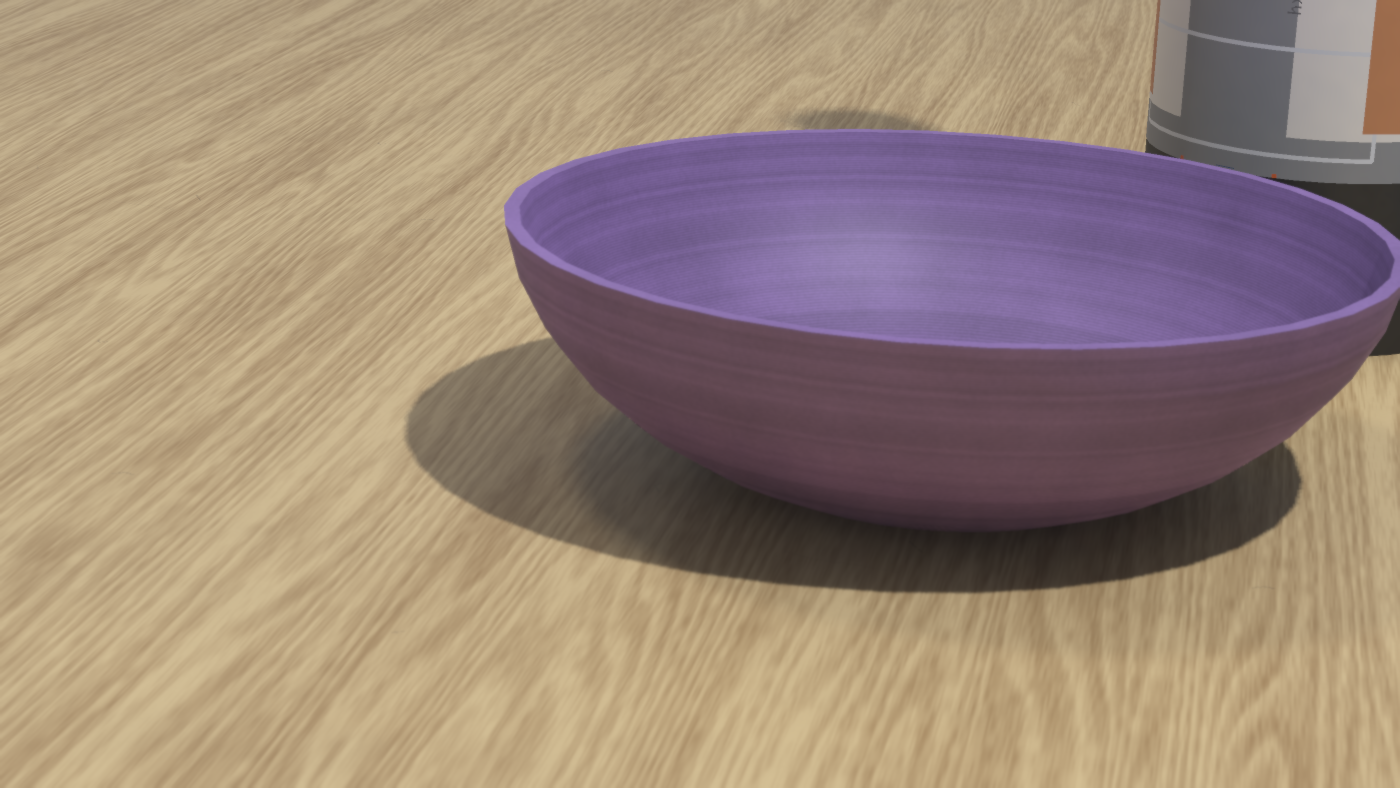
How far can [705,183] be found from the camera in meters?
0.65

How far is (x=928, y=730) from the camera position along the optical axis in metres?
0.47

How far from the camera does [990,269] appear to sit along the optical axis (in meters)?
0.65

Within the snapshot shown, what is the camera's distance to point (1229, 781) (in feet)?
1.50

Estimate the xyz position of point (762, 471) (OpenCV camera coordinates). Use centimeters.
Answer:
(1.1, 1.4, 53.7)

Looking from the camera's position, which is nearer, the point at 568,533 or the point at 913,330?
the point at 568,533

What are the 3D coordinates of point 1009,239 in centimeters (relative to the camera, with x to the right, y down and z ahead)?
(6.7, -3.4, 65.6)

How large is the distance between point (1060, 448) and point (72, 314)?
0.26 meters

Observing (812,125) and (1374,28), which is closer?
(1374,28)

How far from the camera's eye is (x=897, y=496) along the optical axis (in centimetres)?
53.0

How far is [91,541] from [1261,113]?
11.16 inches

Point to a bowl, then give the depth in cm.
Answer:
(951, 277), 65.4 cm

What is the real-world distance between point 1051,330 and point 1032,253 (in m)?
0.02

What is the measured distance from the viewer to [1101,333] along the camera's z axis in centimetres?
63.8

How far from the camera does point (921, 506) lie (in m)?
0.53

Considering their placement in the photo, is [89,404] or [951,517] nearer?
[951,517]

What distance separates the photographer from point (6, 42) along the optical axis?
3.216 feet

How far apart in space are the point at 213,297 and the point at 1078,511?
241 millimetres
